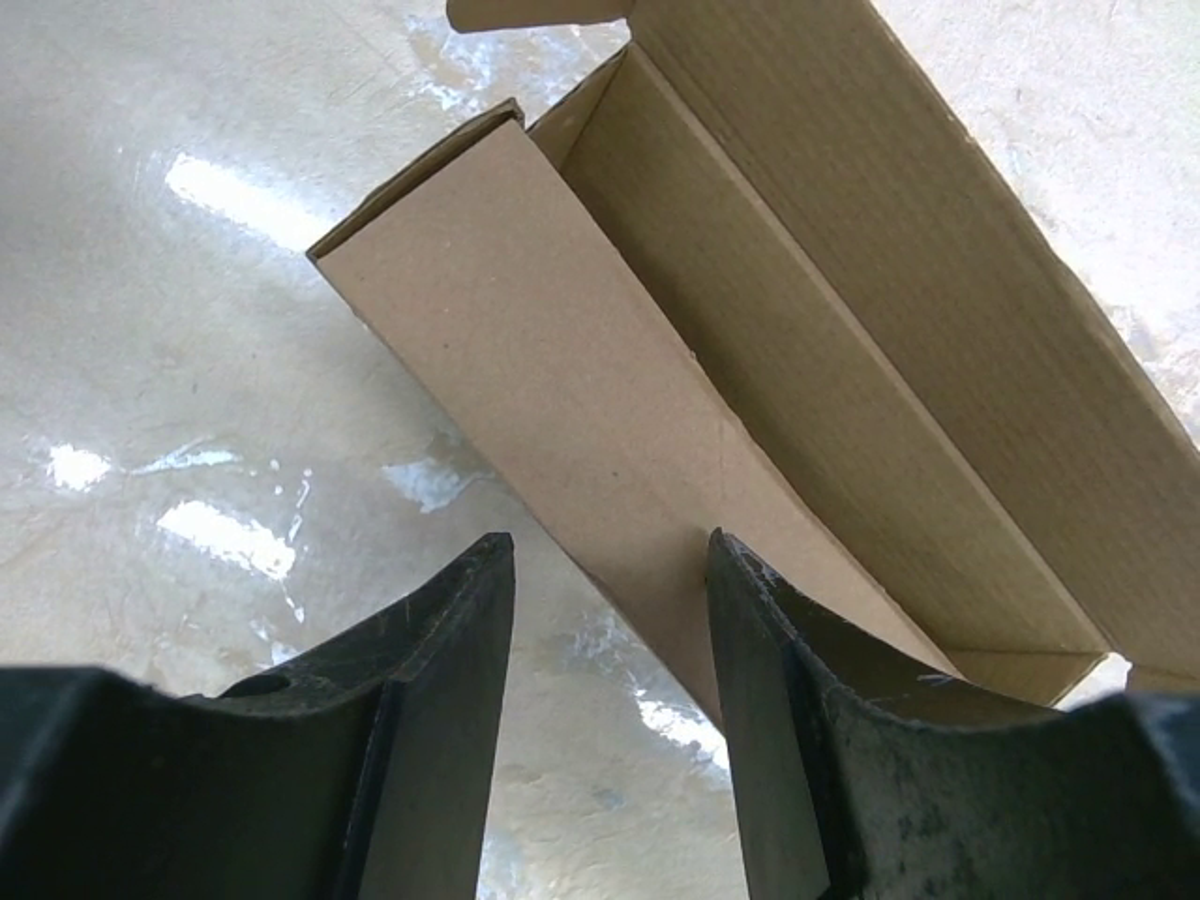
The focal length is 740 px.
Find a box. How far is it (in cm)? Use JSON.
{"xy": [747, 299], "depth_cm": 17.1}
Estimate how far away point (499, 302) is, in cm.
14.0
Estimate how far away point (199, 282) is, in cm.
22.0
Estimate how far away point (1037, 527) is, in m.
0.154
